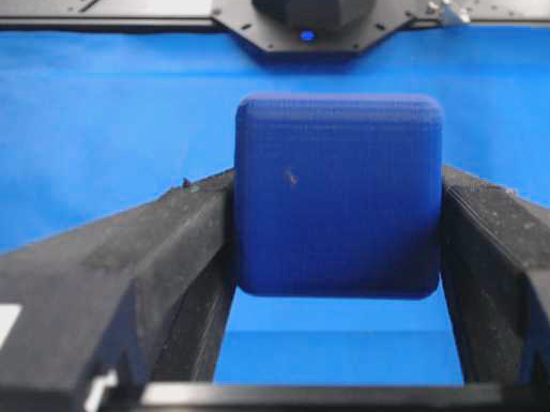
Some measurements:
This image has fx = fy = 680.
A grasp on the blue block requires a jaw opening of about 4.2 cm.
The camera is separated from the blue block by 13.8 cm.
